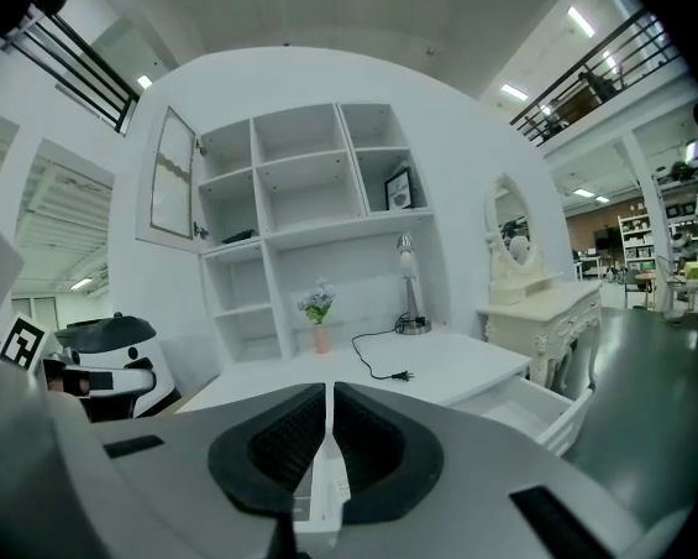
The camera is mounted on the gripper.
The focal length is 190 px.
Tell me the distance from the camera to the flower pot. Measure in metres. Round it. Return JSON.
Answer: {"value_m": 0.76}
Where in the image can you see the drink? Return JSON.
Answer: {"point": null}
